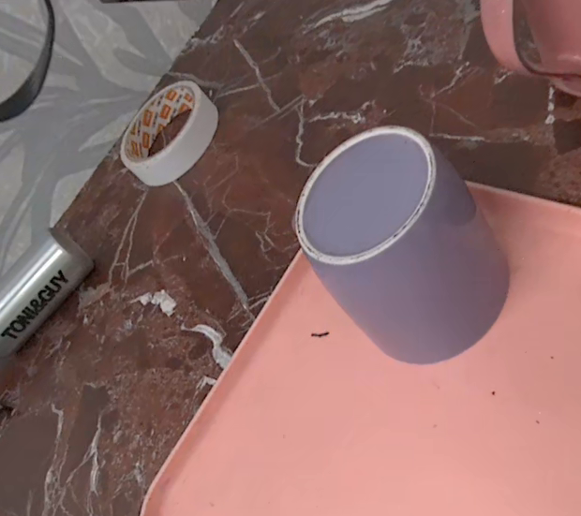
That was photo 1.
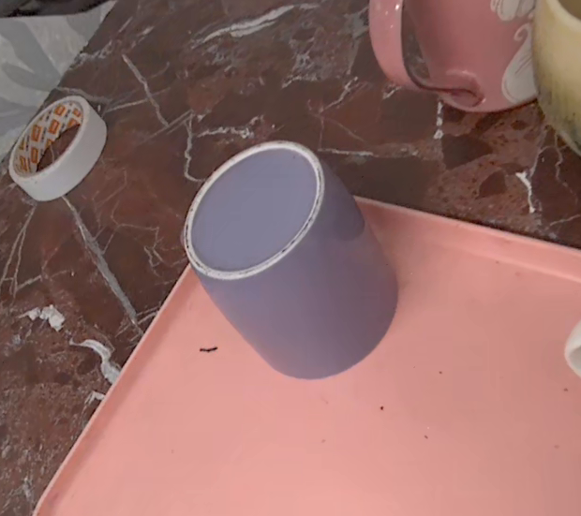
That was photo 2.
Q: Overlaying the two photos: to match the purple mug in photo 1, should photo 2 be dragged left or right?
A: right
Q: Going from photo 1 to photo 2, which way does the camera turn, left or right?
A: right
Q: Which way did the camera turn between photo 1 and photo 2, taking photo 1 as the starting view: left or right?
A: right
